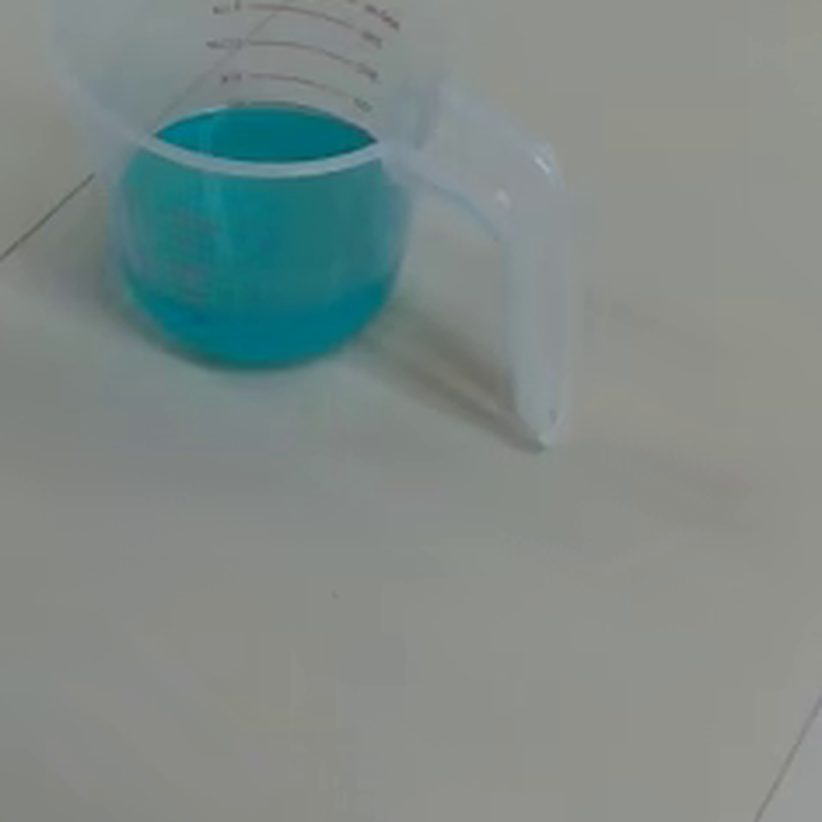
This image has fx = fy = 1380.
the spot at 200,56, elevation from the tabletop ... 5 cm.
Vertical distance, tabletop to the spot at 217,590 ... 0 cm.
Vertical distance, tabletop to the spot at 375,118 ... 5 cm.
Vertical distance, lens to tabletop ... 31 cm.
